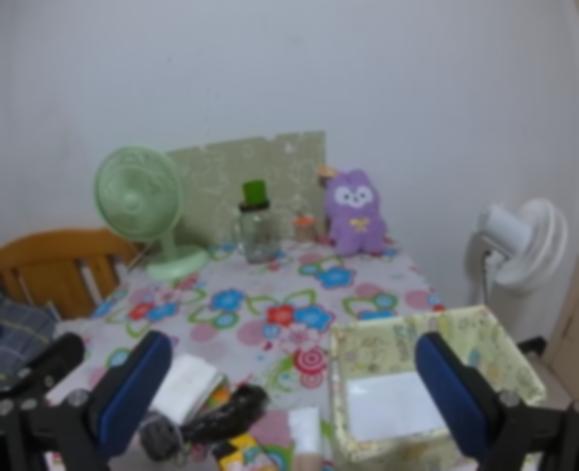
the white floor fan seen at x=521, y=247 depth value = 24.6 in
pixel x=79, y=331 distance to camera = 19.2 in
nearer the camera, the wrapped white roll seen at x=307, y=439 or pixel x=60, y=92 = the wrapped white roll seen at x=307, y=439
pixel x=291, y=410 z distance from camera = 12.5 in
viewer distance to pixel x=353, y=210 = 27.1 in
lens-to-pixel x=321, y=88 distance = 27.6 in
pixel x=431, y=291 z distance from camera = 20.3 in
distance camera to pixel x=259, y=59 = 26.5 in
